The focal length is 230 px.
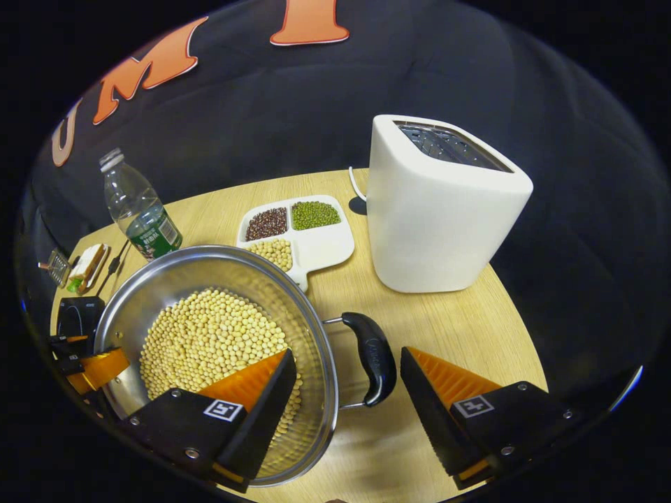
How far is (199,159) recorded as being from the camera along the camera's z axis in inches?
15.68

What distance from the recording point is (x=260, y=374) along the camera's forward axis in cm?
10.6

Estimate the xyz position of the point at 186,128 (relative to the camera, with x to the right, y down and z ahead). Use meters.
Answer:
(-0.322, -0.298, 0.328)

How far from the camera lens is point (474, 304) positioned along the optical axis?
0.209m

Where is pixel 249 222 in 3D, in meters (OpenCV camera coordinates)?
(-0.130, -0.050, 0.319)

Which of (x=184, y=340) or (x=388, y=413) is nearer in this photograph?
(x=388, y=413)

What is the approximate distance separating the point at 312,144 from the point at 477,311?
0.453 m

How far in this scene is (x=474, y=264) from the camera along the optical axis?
178 mm

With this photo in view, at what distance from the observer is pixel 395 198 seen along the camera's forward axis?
15.6cm

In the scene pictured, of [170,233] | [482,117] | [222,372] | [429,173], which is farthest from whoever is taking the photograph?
[482,117]

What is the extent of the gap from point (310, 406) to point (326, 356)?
6.3 cm

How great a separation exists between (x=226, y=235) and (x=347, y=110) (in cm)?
35.6

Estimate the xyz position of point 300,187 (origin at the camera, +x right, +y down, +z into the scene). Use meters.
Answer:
(-0.066, -0.138, 0.406)

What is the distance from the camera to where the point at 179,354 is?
6.67 inches

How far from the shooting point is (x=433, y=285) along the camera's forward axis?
0.671ft

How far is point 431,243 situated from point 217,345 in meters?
0.222

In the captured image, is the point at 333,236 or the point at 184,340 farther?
the point at 333,236

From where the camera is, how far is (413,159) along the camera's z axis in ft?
0.424

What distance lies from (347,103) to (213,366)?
0.519m

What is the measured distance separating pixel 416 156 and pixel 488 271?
0.677ft

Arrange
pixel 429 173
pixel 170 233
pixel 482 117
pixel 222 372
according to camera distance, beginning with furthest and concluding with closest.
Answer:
pixel 482 117 > pixel 170 233 > pixel 222 372 > pixel 429 173

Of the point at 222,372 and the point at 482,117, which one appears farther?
the point at 482,117

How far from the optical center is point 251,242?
0.900ft
